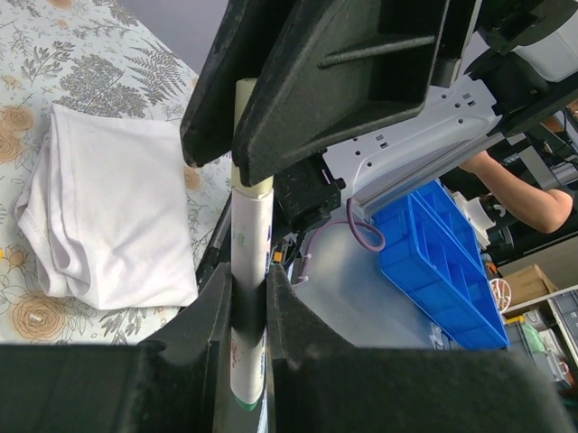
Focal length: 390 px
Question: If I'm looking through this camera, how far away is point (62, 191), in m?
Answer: 0.338 m

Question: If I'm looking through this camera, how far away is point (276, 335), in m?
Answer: 0.080 m

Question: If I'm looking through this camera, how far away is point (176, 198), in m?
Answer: 0.429 m

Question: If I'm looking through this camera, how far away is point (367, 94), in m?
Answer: 0.134 m

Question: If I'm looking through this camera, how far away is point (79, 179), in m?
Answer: 0.354 m

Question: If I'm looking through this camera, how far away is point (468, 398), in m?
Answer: 0.033 m

